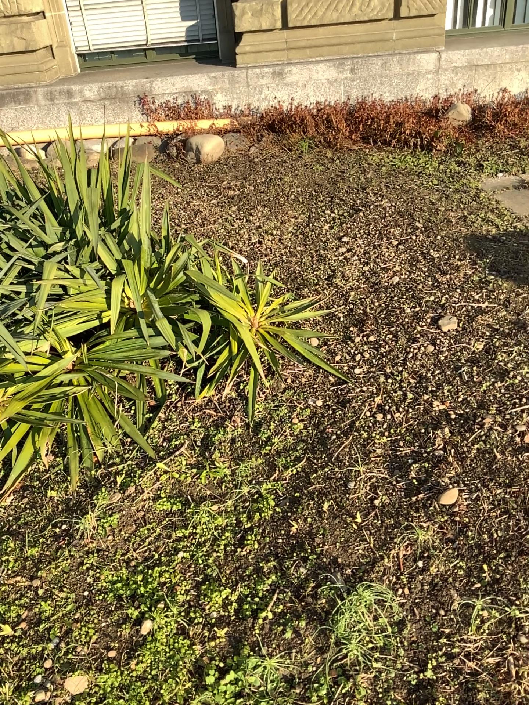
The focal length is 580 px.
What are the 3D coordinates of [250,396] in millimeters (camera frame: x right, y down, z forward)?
(-45, 187, 2109)

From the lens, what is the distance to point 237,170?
4.54 meters

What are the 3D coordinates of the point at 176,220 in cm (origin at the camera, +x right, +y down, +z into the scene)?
(-54, -77, 361)

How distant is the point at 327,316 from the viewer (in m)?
2.55

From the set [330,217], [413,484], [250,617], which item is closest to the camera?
[250,617]

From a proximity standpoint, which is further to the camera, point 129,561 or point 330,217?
point 330,217

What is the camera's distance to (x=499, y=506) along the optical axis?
158 centimetres

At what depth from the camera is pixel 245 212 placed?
3.72 m

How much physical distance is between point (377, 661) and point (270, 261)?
2.08 m

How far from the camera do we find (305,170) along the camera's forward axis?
176 inches

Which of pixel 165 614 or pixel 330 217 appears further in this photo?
pixel 330 217

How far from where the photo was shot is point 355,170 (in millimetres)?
4402

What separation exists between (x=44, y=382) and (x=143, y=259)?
1.91 ft

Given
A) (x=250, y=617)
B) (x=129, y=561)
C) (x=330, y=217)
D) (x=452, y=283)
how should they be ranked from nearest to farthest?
1. (x=250, y=617)
2. (x=129, y=561)
3. (x=452, y=283)
4. (x=330, y=217)

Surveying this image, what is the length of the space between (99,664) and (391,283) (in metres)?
2.01

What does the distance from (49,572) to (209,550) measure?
44 centimetres

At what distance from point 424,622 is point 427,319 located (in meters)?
1.36

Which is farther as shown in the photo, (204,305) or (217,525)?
(204,305)

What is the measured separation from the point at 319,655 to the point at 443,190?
331 cm

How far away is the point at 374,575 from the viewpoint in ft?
4.85

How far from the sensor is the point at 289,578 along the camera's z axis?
1499mm

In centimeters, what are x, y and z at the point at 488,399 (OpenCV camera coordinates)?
(76, 18, 197)

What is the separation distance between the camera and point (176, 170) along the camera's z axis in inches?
183
